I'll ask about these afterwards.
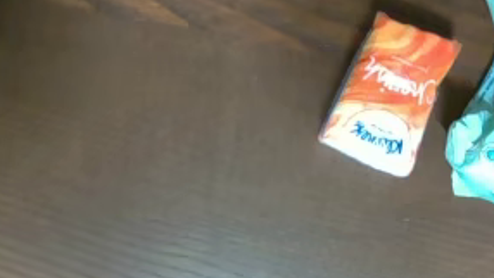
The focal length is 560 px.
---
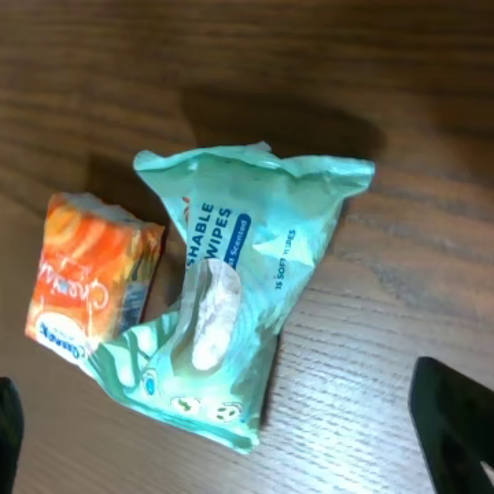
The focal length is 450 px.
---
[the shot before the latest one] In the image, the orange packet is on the right.
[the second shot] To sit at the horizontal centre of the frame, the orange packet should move right.
